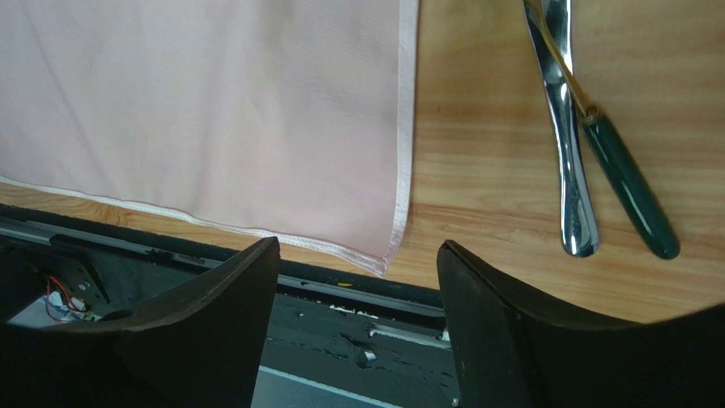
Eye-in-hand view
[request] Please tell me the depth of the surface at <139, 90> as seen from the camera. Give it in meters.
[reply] 0.235 meters.
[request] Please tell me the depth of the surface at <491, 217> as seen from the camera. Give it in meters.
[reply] 0.205 meters.
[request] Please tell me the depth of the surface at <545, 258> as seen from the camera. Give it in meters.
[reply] 0.208 meters.
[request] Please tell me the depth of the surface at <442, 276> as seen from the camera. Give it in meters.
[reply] 0.138 meters.
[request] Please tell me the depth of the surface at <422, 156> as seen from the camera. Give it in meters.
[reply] 0.197 meters.
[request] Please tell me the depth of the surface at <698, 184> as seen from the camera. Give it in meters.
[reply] 0.161 meters.
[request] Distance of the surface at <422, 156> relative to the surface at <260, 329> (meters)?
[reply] 0.122 meters.
